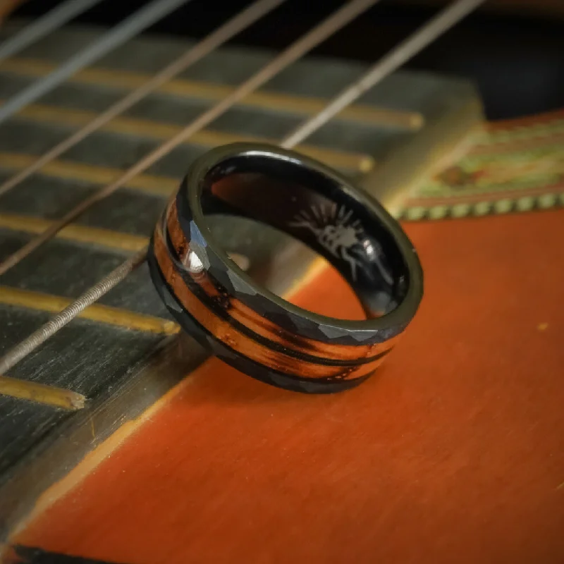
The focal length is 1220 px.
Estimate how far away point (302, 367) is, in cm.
9.1
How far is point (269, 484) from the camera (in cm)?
8.9
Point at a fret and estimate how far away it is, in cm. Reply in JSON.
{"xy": [197, 139], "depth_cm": 12.5}
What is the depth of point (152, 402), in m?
0.095
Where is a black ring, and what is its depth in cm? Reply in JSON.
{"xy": [261, 310], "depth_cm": 8.8}
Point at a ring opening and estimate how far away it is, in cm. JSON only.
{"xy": [314, 221], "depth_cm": 10.5}
